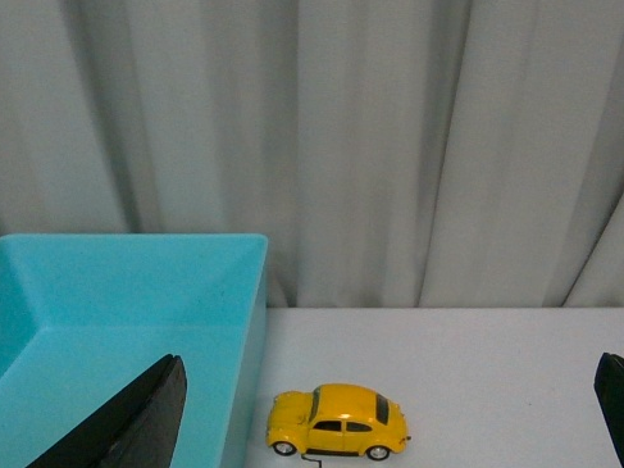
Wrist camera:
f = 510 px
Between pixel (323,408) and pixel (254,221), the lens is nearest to pixel (323,408).
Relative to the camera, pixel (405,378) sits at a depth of 44.2 cm.
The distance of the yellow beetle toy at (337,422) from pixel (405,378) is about 10.4 cm.
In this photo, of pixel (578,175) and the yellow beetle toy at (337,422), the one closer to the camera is the yellow beetle toy at (337,422).
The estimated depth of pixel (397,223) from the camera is 47.3 cm.
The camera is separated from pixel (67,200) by 46.2 cm.
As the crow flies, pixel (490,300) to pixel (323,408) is 24.2 cm.
